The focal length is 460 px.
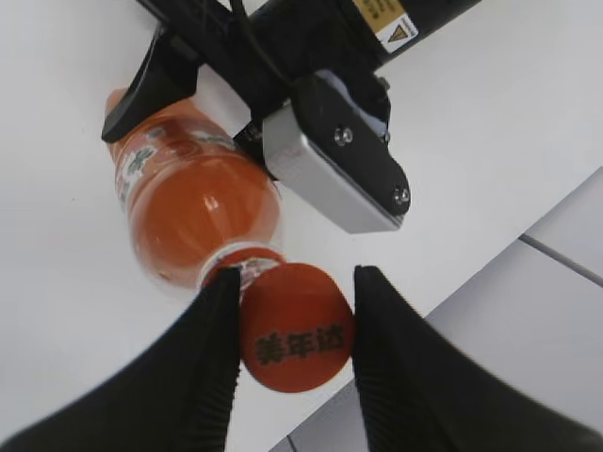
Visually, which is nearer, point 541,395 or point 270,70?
point 270,70

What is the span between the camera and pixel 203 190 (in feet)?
0.533

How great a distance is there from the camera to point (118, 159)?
0.807 feet

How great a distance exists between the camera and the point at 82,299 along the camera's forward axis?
0.358 meters

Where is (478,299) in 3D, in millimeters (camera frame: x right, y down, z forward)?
(226, 118, 602)

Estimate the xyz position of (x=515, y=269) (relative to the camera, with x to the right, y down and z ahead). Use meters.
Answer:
(0.272, 0.078, 0.597)

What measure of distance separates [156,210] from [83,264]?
22.2cm

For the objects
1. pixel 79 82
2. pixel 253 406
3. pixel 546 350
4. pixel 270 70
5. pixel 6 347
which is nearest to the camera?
pixel 270 70

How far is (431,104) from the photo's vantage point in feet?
1.410

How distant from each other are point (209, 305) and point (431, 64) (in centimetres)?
37.5

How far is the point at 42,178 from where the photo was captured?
31.4 cm

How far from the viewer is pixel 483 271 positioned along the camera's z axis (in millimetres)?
610

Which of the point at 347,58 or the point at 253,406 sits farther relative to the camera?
the point at 253,406

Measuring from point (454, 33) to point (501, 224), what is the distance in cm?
24.4

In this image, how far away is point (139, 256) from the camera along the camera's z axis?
16.6 centimetres

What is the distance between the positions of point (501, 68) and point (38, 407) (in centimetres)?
51.0

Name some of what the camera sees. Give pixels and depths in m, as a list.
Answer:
- bottle [203, 212]: 0.158 m
- cap [297, 326]: 0.108 m

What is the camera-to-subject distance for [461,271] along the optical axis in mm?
550
